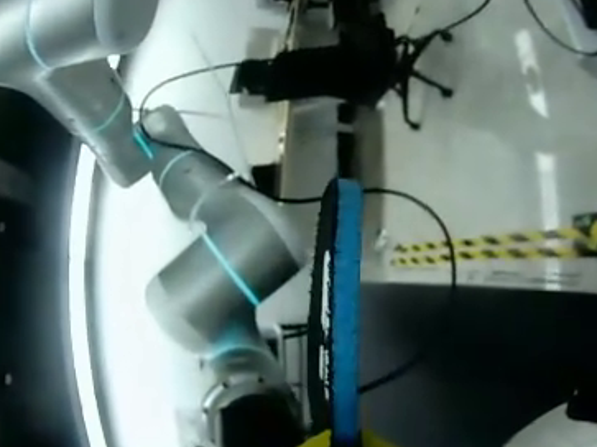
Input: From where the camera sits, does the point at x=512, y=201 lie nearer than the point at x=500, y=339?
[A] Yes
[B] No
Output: [B] No
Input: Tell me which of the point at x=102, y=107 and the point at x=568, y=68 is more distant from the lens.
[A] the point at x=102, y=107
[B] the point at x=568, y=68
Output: [B] the point at x=568, y=68
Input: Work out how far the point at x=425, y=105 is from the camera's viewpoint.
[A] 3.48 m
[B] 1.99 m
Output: [B] 1.99 m
